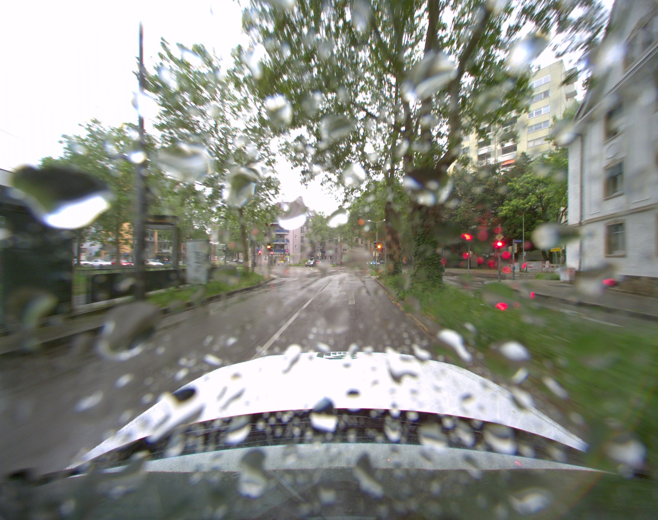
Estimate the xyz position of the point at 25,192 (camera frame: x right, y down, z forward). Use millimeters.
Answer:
(-6168, -1308, 4933)

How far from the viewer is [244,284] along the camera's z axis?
1372cm

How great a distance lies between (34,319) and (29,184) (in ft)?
9.47

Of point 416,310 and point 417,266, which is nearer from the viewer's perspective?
point 416,310

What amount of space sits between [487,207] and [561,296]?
118ft

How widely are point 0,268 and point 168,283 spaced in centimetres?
540

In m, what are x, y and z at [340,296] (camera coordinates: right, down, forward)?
(0.29, 1.59, 10.51)

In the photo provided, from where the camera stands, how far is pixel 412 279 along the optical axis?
9.40 meters

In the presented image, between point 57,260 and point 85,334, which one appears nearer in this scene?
point 85,334

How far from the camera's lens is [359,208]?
47914mm

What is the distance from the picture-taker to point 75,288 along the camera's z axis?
5831 millimetres

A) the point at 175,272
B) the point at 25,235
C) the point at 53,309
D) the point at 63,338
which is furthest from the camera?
the point at 175,272

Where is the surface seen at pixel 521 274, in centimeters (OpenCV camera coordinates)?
(2713, 220, 3551)

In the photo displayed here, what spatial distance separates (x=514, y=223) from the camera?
39465 millimetres

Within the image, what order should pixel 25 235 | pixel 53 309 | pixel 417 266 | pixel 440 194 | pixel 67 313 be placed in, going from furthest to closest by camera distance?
1. pixel 417 266
2. pixel 440 194
3. pixel 67 313
4. pixel 53 309
5. pixel 25 235

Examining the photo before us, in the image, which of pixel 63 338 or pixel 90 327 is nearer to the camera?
pixel 63 338

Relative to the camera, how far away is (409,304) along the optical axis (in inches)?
300

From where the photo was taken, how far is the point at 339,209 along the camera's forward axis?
700 inches

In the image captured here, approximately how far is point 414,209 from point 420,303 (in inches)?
149

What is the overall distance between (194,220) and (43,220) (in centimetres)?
5701

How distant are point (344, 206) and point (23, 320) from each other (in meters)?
15.4

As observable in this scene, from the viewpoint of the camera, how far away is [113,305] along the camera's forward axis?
22.8 ft

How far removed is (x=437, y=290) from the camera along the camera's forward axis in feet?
24.5
